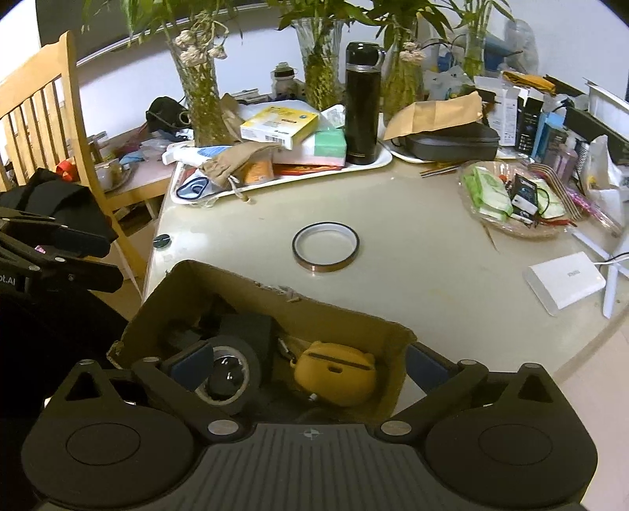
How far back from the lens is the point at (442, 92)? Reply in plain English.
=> The point at (442, 92) sits about 0.610m away.
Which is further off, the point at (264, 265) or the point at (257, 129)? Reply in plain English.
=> The point at (257, 129) sits farther back.
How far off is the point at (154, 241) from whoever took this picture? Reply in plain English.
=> The camera is 0.424m from the point at (154, 241).
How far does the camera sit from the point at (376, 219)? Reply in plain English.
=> Its depth is about 0.436m.
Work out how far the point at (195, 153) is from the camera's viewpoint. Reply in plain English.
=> I'd estimate 0.545m.
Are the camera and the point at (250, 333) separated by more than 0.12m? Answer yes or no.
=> Yes
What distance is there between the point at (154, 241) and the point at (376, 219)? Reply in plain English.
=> That's roughly 0.352m.
